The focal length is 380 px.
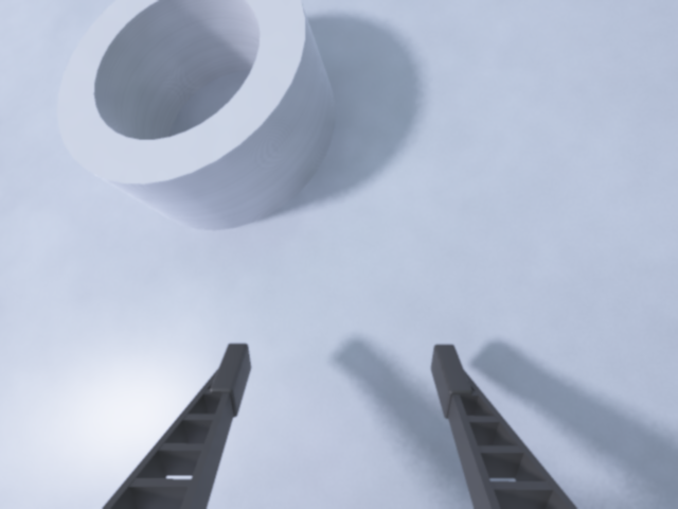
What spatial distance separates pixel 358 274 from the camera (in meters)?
0.159

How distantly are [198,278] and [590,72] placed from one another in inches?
7.70

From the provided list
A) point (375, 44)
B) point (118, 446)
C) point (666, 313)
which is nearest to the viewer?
point (666, 313)

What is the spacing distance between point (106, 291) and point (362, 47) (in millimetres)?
178

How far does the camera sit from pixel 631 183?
14.4cm

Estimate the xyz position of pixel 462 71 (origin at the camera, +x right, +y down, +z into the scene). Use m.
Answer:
(0.058, -0.086, 0.176)

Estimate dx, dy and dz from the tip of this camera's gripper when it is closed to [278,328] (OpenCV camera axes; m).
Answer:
(-0.027, -0.003, 0.035)

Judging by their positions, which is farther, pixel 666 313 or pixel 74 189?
pixel 74 189

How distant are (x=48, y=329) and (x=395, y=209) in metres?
0.180

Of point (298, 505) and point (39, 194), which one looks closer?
point (298, 505)

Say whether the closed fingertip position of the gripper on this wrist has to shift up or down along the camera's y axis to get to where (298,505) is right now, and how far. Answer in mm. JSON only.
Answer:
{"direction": "down", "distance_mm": 58}

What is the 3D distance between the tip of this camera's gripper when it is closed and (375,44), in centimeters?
15.8

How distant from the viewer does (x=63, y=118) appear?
0.158m

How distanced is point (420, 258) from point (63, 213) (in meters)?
0.195

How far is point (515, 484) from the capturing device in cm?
8.2

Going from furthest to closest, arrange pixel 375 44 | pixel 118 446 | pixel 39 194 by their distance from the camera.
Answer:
pixel 39 194, pixel 375 44, pixel 118 446

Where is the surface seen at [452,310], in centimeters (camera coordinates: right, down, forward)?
(4.4, 2.2, 14.6)

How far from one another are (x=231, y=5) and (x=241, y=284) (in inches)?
4.87

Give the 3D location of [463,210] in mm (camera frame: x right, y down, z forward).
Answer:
(52, -18, 156)

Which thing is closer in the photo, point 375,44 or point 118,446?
point 118,446

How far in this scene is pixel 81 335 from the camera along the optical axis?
18.1 centimetres

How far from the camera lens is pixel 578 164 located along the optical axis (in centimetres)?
15.1

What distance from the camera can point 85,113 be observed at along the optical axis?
0.511 feet

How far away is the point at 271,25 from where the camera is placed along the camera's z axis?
5.75 inches

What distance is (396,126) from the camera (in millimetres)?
176

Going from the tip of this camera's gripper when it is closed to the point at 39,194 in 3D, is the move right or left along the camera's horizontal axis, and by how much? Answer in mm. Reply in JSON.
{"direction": "left", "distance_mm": 173}

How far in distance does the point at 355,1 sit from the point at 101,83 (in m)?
0.135
